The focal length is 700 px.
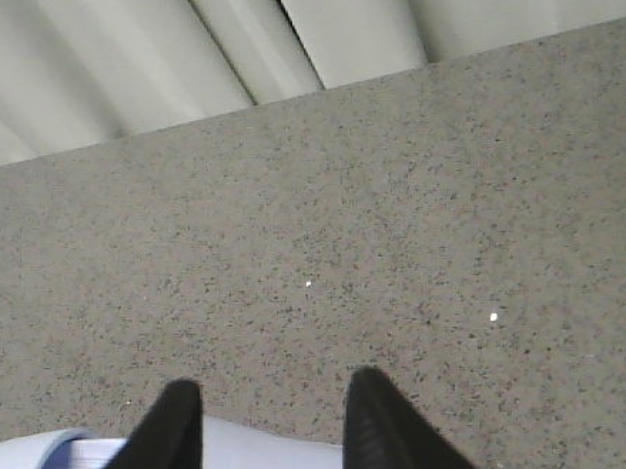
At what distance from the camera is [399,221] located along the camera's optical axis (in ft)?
1.571

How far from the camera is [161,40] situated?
630 mm

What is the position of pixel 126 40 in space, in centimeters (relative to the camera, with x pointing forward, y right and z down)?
(64.1, -17.3, -18.0)

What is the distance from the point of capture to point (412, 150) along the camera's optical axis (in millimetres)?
524

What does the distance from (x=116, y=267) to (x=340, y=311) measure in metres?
0.233

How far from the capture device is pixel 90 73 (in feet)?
2.259

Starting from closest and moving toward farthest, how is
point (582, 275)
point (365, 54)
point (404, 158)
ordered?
point (582, 275), point (404, 158), point (365, 54)

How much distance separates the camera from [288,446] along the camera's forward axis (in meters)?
0.300

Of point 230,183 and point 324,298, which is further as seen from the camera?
point 230,183

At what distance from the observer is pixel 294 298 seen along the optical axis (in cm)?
47.2

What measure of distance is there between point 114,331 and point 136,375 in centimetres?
5.8

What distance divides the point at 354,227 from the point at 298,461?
0.756ft

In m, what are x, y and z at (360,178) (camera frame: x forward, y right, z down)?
(0.528, 0.035, -0.042)

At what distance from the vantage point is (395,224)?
479 mm

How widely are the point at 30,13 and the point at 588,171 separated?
0.506 meters

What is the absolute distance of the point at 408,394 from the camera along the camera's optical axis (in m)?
0.386

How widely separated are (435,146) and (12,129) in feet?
1.620

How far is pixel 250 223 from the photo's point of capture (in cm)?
55.0

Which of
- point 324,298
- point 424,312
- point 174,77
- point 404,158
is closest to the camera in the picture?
point 424,312

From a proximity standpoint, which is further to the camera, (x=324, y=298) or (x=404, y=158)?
(x=404, y=158)

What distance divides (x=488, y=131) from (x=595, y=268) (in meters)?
0.146

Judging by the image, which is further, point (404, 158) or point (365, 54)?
point (365, 54)

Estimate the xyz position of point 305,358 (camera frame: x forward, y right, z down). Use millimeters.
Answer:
(433, -5, 77)
